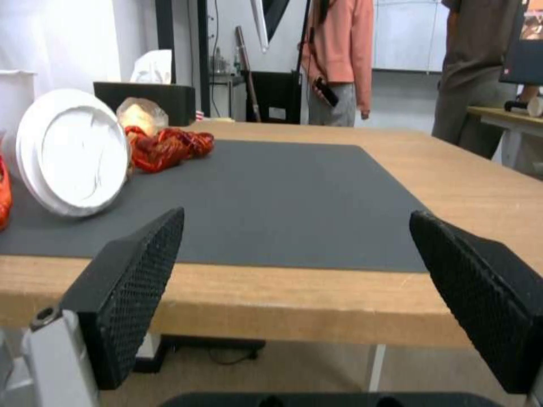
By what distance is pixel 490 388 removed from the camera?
3.349 feet

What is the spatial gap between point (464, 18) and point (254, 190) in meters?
1.68

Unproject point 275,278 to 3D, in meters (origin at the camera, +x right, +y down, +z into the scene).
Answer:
(0.002, 0.038, 0.182)

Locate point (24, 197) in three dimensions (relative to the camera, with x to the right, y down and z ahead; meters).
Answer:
(-0.254, -0.004, 0.278)

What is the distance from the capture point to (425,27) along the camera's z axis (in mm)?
2310

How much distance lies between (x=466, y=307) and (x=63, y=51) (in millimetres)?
927

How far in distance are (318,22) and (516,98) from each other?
1.01m

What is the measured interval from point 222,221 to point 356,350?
1.10 meters

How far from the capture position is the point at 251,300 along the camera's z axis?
0.539ft

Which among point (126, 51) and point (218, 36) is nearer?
point (126, 51)

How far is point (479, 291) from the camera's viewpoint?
0.270 ft

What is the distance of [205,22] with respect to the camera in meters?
1.28

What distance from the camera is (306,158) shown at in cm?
44.2

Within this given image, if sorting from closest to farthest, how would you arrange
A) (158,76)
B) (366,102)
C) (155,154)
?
(155,154) < (158,76) < (366,102)

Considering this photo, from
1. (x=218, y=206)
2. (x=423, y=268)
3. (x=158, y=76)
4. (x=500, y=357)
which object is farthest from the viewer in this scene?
(x=158, y=76)

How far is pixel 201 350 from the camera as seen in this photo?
1122 millimetres

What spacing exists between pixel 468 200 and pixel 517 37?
1.12 meters

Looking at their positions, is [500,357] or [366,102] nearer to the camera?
[500,357]

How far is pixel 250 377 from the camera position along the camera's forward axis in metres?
1.03

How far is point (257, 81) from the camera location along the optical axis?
2632 millimetres

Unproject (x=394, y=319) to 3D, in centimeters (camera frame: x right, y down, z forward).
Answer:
(7.1, 5.1, 15.9)

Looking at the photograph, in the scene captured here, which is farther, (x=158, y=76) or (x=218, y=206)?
(x=158, y=76)

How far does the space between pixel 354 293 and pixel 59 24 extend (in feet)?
2.87
